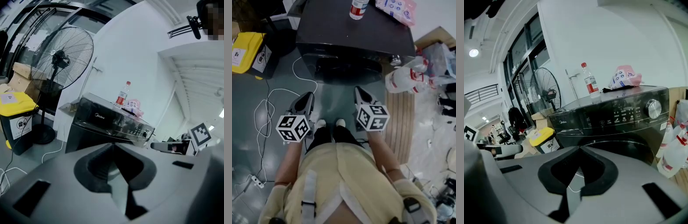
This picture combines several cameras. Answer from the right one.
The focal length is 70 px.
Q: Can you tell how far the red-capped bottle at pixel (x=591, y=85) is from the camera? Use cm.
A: 36 cm.
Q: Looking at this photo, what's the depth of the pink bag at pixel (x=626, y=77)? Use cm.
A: 33 cm.
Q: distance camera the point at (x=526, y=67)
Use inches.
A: 65 in.
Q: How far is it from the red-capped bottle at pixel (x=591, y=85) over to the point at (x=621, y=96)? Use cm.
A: 21 cm.
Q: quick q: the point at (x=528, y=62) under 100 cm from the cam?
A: No.
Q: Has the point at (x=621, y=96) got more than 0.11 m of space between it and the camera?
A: Yes.
